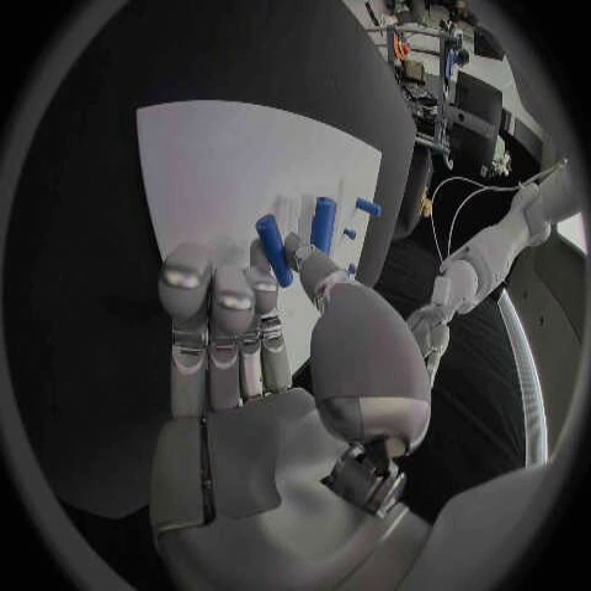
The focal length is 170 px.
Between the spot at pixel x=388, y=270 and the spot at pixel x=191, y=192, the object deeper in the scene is the spot at pixel x=388, y=270.
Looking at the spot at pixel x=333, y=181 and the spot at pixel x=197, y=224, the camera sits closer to the spot at pixel x=197, y=224.
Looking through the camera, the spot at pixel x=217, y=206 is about 114 mm away.
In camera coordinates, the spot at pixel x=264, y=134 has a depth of 113 mm.
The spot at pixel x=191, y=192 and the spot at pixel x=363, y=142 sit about 270 mm from each other.
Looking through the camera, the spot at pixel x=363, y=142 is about 215 mm away.
